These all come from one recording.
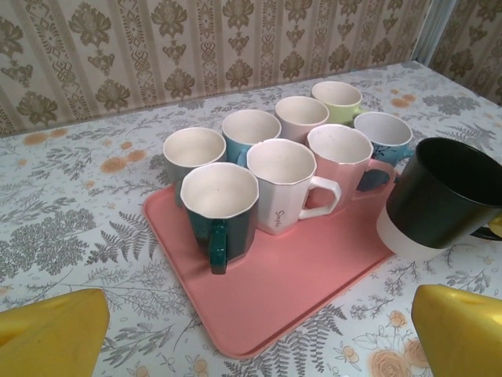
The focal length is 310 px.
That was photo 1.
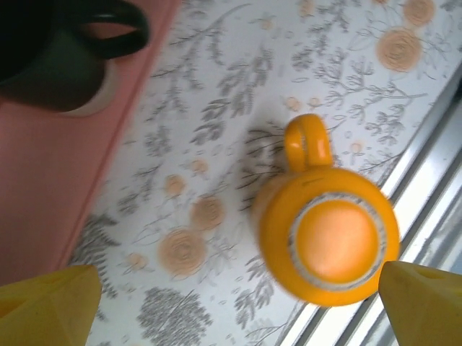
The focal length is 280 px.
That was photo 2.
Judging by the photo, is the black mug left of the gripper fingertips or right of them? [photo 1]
Right
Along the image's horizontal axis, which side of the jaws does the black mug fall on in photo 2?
Left
